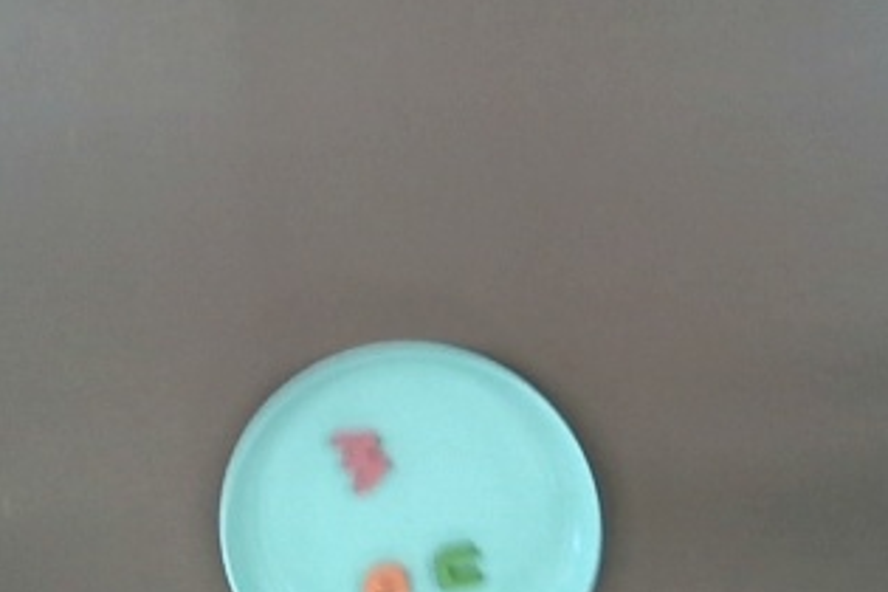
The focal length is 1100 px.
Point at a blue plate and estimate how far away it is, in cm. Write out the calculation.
Pixel: (412, 522)
Edge pixels: (221, 528), (599, 528)
Span in the image = 599 - 221 = 378 px
Physical span: about 19.8 cm
Depth = focal length * physical span / span in the image = 1100 * 19.8 / 378 = 57.6 cm
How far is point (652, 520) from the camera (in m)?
0.584
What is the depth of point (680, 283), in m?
0.571
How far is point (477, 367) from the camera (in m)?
0.565
